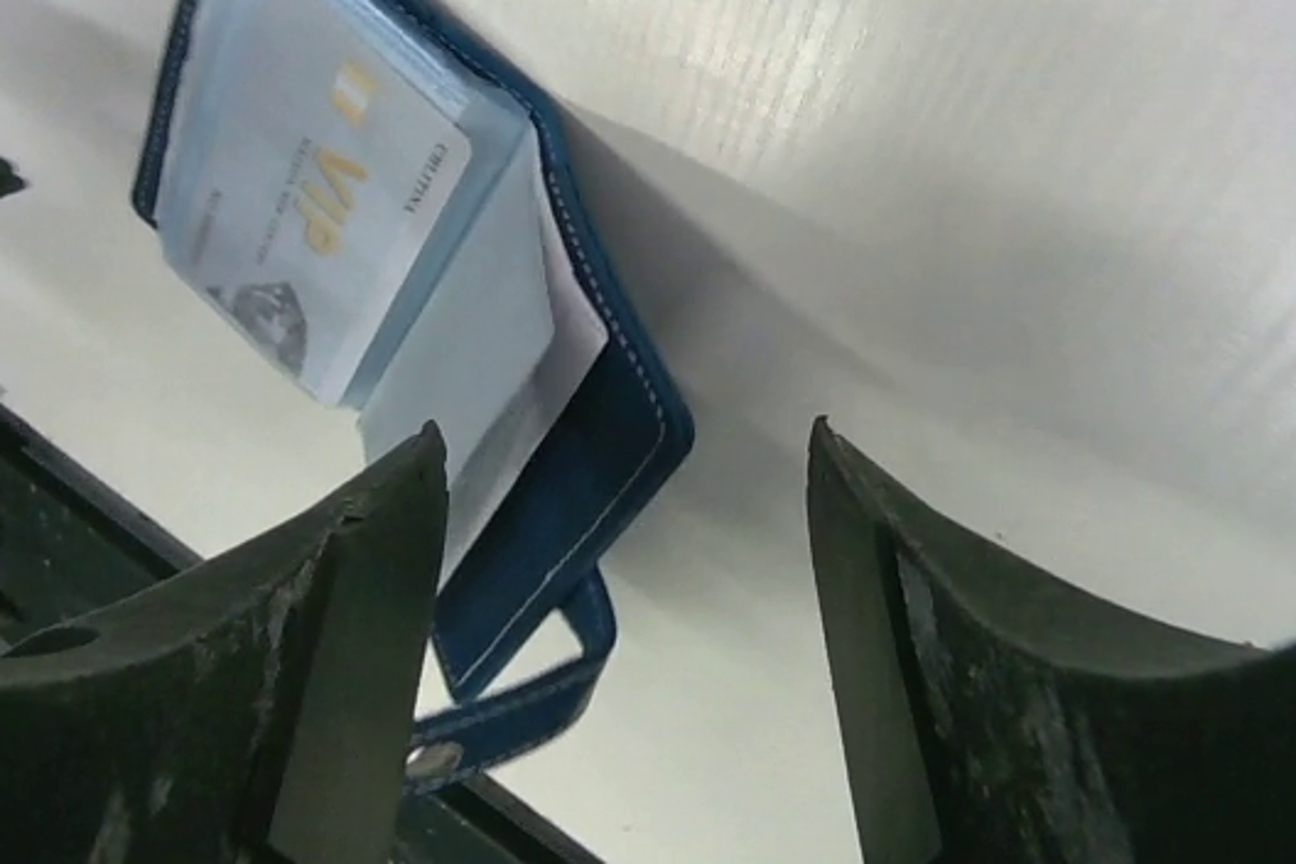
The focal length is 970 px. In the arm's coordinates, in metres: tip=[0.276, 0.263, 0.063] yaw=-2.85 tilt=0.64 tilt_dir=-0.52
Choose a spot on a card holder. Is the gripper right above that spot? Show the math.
Card holder: at (622, 435)
Spot straight below the gripper: (644, 437)
Offset right in the image ~ -0.004 m
Offset up in the image ~ -0.001 m
Image right, in the arm's axes = (cos(yaw), sin(yaw)) = (cos(-2.85), sin(-2.85)) = (-0.958, -0.287)
Image up, in the arm's axes = (-sin(yaw), cos(yaw)) = (0.287, -0.958)
Move = offset right * image right + offset up * image up = -0.004 * (-0.958, -0.287) + (-0.001) * (0.287, -0.958) = (0.004, 0.002) m
Target = tip + move = (0.276, 0.263) + (0.004, 0.002) = (0.280, 0.265) m
Distance to move = sqrt(0.004**2 + 0.002**2) = 0.004 m
Lined up (within 0.02 m)? 0.004 < 0.02, so yes
